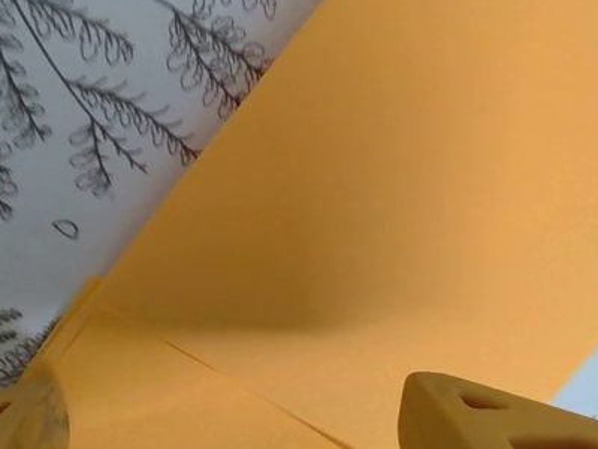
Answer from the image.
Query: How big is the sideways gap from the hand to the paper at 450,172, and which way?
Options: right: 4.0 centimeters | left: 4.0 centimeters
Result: right: 4.0 centimeters
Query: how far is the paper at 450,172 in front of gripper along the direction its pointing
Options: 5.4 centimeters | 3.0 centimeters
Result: 3.0 centimeters
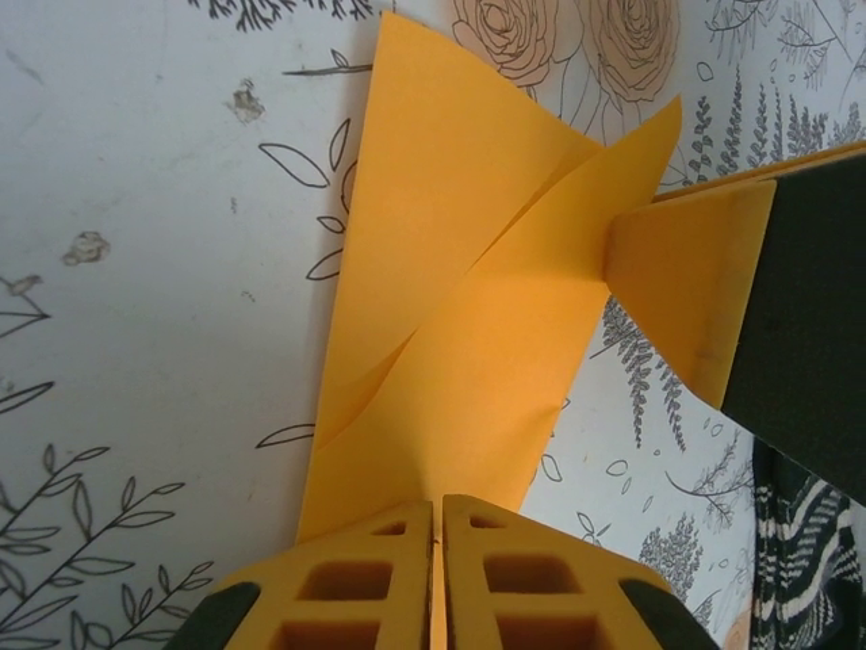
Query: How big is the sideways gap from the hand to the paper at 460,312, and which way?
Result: Right: 0.4 centimeters
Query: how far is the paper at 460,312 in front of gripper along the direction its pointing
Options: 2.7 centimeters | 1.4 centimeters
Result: 1.4 centimeters
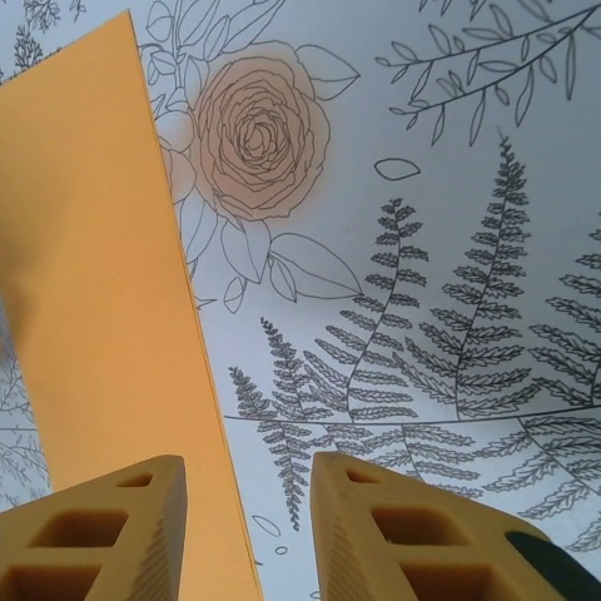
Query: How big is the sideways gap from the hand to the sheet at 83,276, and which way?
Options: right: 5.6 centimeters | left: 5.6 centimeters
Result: left: 5.6 centimeters
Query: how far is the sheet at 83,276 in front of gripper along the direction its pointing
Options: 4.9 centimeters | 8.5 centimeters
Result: 8.5 centimeters
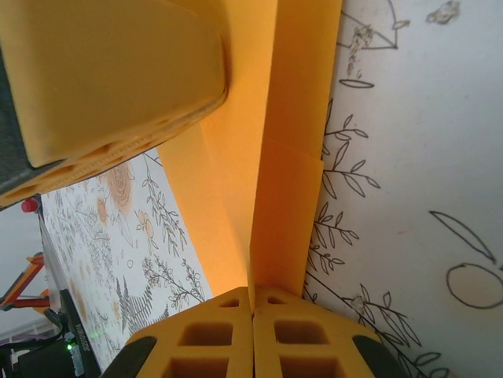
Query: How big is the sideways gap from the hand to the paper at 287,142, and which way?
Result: Right: 0.7 centimeters
